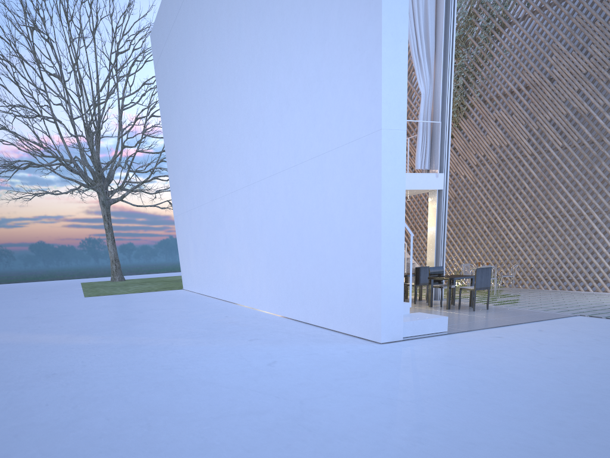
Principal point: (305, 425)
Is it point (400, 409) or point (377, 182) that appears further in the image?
point (377, 182)

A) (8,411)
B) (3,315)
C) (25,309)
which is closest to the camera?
(8,411)

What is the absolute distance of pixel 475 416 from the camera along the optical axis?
2061 mm

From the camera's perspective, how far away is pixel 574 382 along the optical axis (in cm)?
245

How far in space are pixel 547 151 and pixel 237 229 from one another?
13.3 ft

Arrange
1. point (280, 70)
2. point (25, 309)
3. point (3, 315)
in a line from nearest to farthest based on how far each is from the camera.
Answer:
1. point (280, 70)
2. point (3, 315)
3. point (25, 309)

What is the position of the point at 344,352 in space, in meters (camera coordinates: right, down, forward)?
(0.27, -0.51, 3.41)

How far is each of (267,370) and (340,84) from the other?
2.18 metres

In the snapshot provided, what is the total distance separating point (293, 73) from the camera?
13.4 feet

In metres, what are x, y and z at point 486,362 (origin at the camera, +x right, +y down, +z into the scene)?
(1.08, -0.38, 2.93)

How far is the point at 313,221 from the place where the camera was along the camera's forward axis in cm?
425

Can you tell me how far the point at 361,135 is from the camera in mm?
3367

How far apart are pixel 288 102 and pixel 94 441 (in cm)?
374

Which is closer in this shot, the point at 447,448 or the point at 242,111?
the point at 447,448

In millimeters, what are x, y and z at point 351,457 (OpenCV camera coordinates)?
(165, 111, 1729)

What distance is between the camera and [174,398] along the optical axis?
255 cm

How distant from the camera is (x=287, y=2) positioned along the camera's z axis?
3964mm

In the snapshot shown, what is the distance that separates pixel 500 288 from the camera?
275 inches

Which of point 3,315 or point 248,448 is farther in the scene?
point 3,315

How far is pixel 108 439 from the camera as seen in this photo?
2.02m

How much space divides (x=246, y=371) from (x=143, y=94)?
15.1 metres

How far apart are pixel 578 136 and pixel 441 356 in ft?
15.2

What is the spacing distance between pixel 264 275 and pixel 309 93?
6.55 feet
